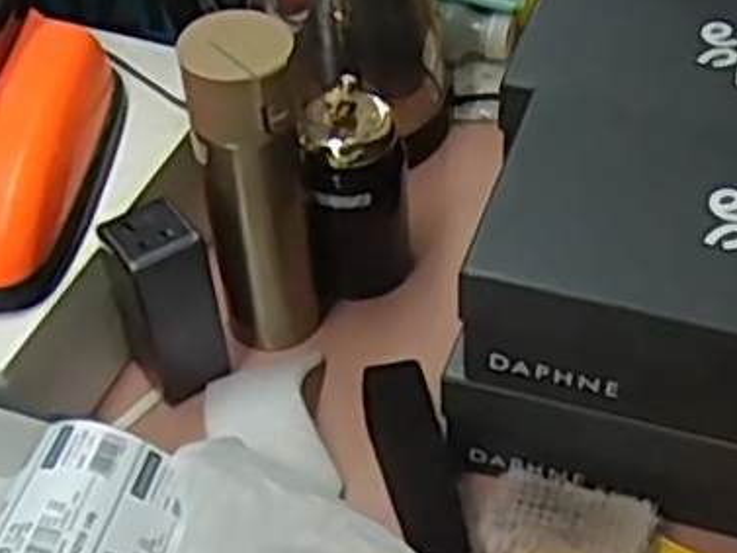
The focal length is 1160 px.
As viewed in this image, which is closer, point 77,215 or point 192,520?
point 192,520

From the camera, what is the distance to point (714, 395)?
0.60m

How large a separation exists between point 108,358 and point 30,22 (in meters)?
0.22

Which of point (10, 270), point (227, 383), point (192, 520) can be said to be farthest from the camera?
point (227, 383)

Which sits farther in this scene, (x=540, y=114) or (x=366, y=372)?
(x=366, y=372)

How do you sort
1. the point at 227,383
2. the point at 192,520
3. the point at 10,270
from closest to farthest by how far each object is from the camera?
the point at 192,520 < the point at 10,270 < the point at 227,383

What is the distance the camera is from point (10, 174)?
0.68 meters

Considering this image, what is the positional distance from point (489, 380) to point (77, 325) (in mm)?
294

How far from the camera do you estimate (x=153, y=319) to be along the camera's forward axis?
0.73 metres

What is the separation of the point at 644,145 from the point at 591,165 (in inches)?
1.57

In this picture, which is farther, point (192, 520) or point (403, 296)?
point (403, 296)

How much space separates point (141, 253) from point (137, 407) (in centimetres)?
13.1

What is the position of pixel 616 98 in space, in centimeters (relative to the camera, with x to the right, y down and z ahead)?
(14.6, -10.5, 66.7)

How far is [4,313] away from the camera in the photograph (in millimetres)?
679

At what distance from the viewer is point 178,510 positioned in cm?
64.5

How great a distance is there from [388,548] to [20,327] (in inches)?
9.69

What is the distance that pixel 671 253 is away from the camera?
587 millimetres

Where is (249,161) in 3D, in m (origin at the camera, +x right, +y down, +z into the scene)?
(-0.069, -0.068, 0.688)

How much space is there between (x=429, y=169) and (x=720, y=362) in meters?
0.41

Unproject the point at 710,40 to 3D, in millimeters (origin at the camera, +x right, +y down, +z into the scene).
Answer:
(217, -150, 714)

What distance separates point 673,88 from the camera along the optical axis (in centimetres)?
68.4

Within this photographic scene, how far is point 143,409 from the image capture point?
769 millimetres

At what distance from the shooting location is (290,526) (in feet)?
2.01
